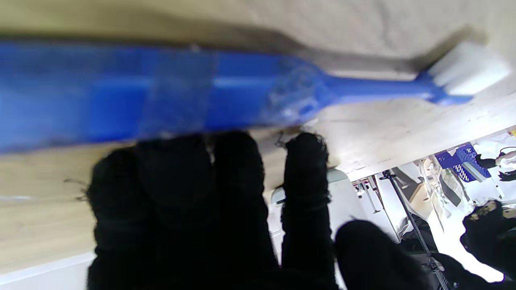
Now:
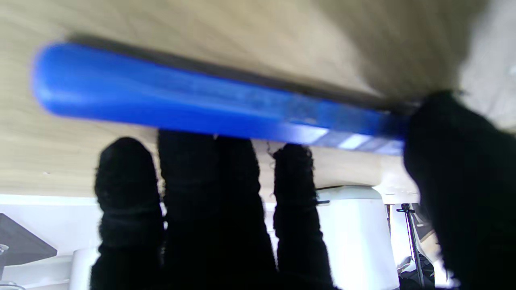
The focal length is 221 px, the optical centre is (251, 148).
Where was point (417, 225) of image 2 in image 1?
[401, 188]
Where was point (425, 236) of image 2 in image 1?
[412, 195]
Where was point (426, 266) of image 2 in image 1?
[422, 222]
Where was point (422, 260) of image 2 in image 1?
[416, 219]
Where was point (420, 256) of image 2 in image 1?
[412, 216]
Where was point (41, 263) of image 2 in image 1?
out of view
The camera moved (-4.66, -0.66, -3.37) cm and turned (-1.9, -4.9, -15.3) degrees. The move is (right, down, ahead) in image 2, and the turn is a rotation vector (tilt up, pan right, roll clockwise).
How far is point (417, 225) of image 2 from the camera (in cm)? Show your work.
Match in image 1: (401, 188)
Lens distortion: small
With the camera's turn undone = (401, 188) rotated by (1.9, 4.9, 15.3) degrees = (412, 225)
Parallax in x = 412 - 417 = -5 px, too small to triangulate
Depth ~ 117.0 cm
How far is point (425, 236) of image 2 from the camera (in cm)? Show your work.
Match in image 1: (412, 195)
Lens distortion: small
With the camera's turn undone = (412, 195) rotated by (1.9, 4.9, 15.3) degrees = (422, 236)
Parallax in x = 422 - 425 = -3 px, too small to triangulate
Depth ~ 115.8 cm
